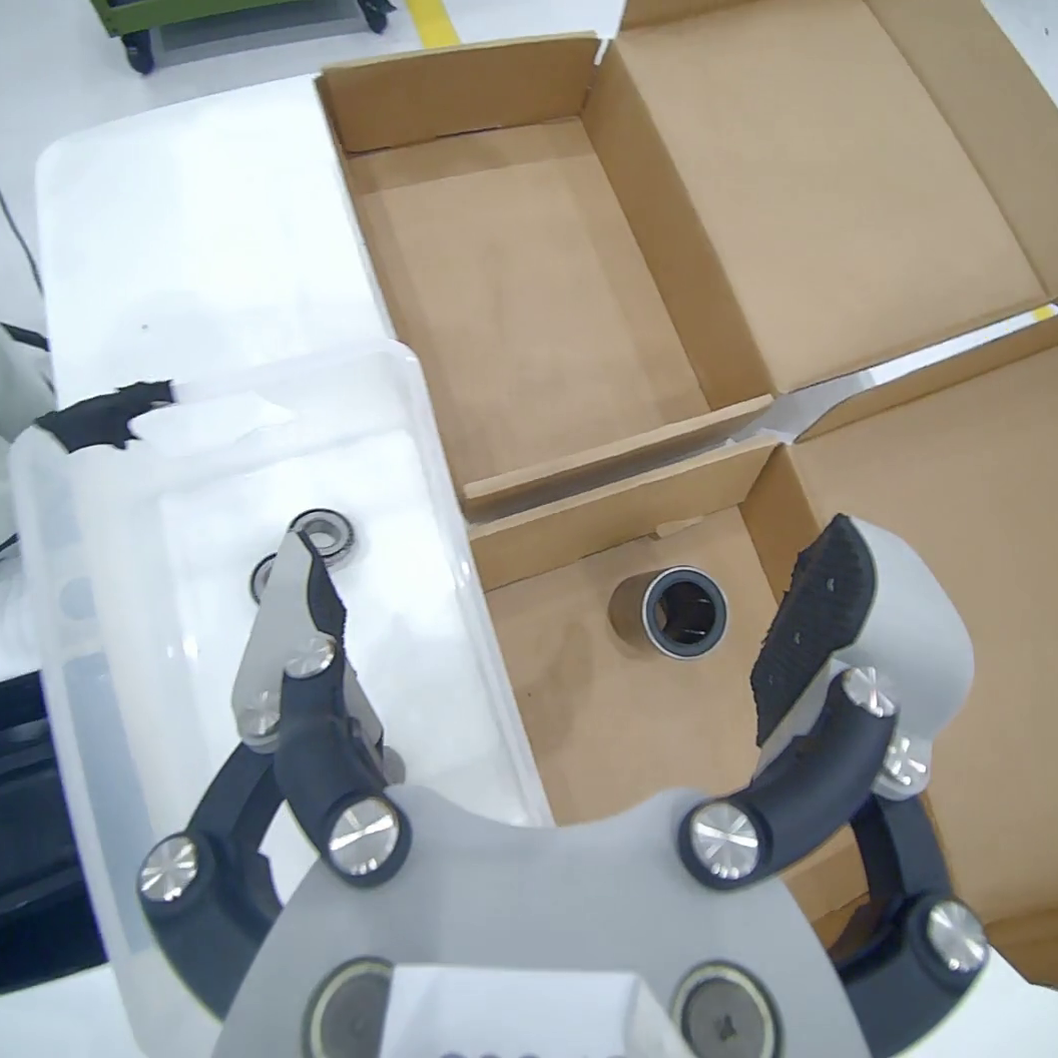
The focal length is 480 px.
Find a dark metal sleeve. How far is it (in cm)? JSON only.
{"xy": [680, 615], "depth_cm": 29.2}
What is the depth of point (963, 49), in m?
0.29
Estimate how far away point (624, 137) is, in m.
0.35
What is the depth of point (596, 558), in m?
0.33
